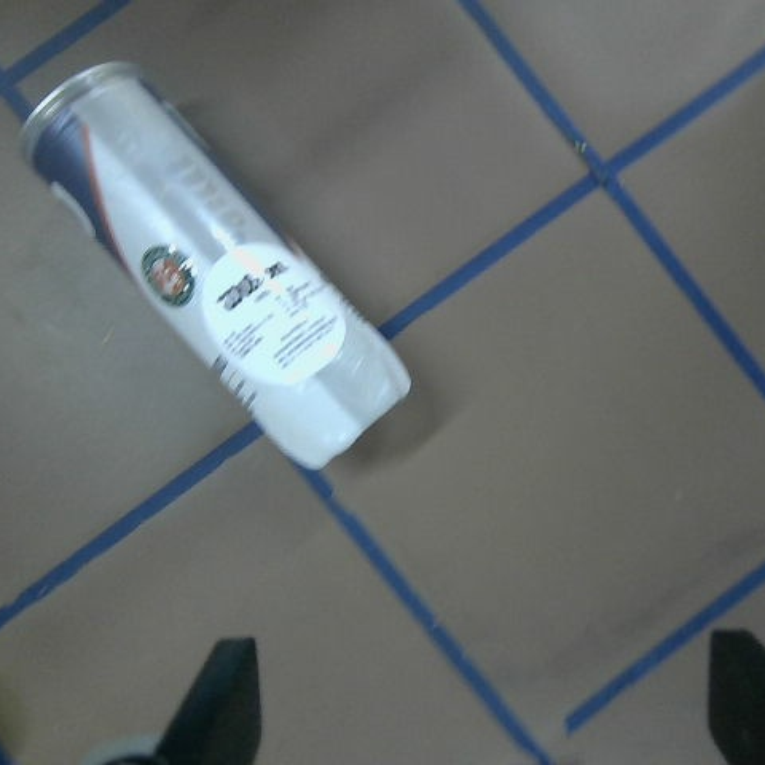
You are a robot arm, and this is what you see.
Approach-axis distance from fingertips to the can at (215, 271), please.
about 188 mm

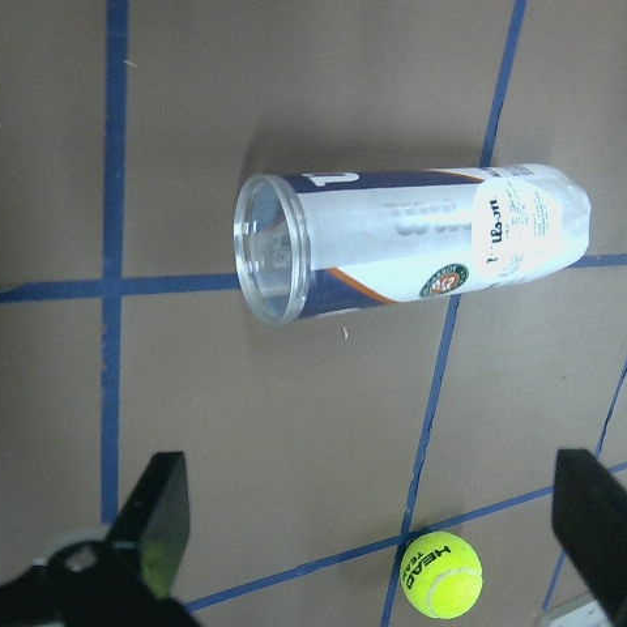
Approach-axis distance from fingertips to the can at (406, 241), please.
about 164 mm

